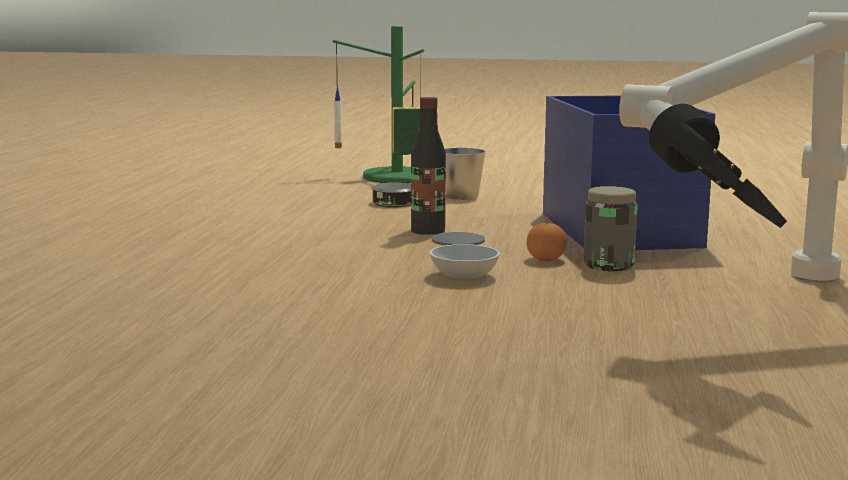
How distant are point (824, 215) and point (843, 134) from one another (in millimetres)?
1731

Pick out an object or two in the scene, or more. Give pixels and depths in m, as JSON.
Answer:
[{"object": "coaster", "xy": [458, 238], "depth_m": 1.826}, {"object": "marker", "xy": [337, 120], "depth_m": 2.366}]

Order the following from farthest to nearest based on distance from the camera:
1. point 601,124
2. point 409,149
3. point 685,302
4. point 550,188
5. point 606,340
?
point 409,149 > point 550,188 > point 601,124 > point 685,302 > point 606,340

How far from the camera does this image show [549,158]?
1984mm

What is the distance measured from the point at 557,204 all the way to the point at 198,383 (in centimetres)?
93.0

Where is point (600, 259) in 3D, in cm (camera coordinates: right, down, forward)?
(26.4, 2.9, 163.1)

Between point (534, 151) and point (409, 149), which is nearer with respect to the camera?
point (409, 149)

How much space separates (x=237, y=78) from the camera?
193.89 inches

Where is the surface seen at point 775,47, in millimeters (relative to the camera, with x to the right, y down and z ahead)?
(456, -250, 1415)

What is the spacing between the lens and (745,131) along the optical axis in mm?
3211

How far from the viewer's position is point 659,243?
177.0 centimetres

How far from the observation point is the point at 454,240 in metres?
1.811

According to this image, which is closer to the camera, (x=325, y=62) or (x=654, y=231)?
(x=654, y=231)

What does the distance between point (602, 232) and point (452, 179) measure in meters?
0.594

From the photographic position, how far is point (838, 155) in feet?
5.050

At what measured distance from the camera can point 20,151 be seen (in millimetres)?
2771

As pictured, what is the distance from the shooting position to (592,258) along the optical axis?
1639mm

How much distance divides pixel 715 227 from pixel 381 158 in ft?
3.248
